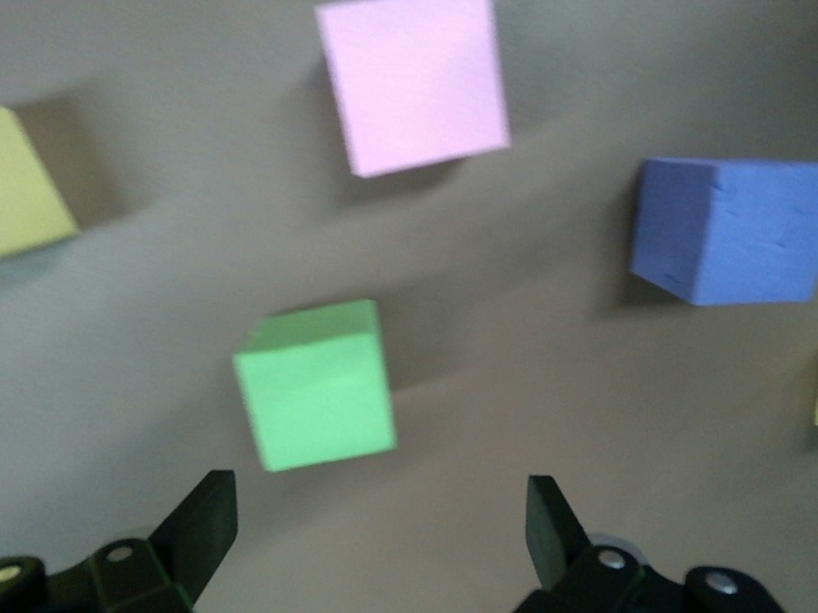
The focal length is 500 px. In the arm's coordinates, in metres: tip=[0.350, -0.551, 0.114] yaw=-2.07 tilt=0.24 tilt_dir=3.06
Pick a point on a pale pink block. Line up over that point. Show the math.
Pale pink block: at (413, 63)
Spot straight below the gripper: (375, 406)
Gap right in the image ≈ 0.018 m
Gap up in the image ≈ 0.142 m
Image right, in the arm's axes = (cos(yaw), sin(yaw)) = (cos(-2.07), sin(-2.07)) = (-0.479, -0.878)
Image up, in the arm's axes = (-sin(yaw), cos(yaw)) = (0.878, -0.479)
Move = gap right · image right + gap up · image up = 0.018 · (-0.479, -0.878) + 0.142 · (0.878, -0.479) = (0.116, -0.084) m
New position = tip + move = (0.350, -0.551) + (0.116, -0.084) = (0.466, -0.635) m
Distance to move = √(0.116² + (-0.084)²) = 0.143 m
Lined up already (within 0.02 m)? 0.143 ≥ 0.02, so no
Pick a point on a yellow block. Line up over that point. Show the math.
Yellow block: at (35, 217)
Spot straight below the gripper: (375, 406)
Gap right in the image ≈ -0.148 m
Gap up in the image ≈ 0.086 m
Image right, in the arm's axes = (cos(yaw), sin(yaw)) = (cos(-2.07), sin(-2.07)) = (-0.479, -0.878)
Image up, in the arm's axes = (-sin(yaw), cos(yaw)) = (0.878, -0.479)
Move = gap right · image right + gap up · image up = -0.148 · (-0.479, -0.878) + 0.086 · (0.878, -0.479) = (0.146, 0.089) m
New position = tip + move = (0.350, -0.551) + (0.146, 0.089) = (0.496, -0.462) m
Distance to move = √(0.146² + 0.089²) = 0.171 m
Lined up already (within 0.02 m)? 0.171 ≥ 0.02, so no
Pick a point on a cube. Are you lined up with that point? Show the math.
Cube: at (725, 235)
Spot straight below the gripper: (375, 406)
Gap right in the image ≈ 0.157 m
Gap up in the image ≈ 0.074 m
Image right, in the arm's axes = (cos(yaw), sin(yaw)) = (cos(-2.07), sin(-2.07)) = (-0.479, -0.878)
Image up, in the arm's axes = (-sin(yaw), cos(yaw)) = (0.878, -0.479)
Move = gap right · image right + gap up · image up = 0.157 · (-0.479, -0.878) + 0.074 · (0.878, -0.479) = (-0.010, -0.173) m
New position = tip + move = (0.350, -0.551) + (-0.010, -0.173) = (0.340, -0.724) m
Distance to move = √((-0.010)² + (-0.173)²) = 0.173 m
Lined up (within 0.02 m)? 0.173 ≥ 0.02, so no
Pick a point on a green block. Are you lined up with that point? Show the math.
Green block: at (311, 370)
Spot straight below the gripper: (375, 406)
Gap right in the image ≈ -0.028 m
Gap up in the image ≈ 0.019 m
Image right, in the arm's axes = (cos(yaw), sin(yaw)) = (cos(-2.07), sin(-2.07)) = (-0.479, -0.878)
Image up, in the arm's axes = (-sin(yaw), cos(yaw)) = (0.878, -0.479)
Move = gap right · image right + gap up · image up = -0.028 · (-0.479, -0.878) + 0.019 · (0.878, -0.479) = (0.030, 0.015) m
New position = tip + move = (0.350, -0.551) + (0.030, 0.015) = (0.380, -0.536) m
Distance to move = √(0.030² + 0.015²) = 0.034 m
Lined up (within 0.02 m)? 0.034 ≥ 0.02, so no
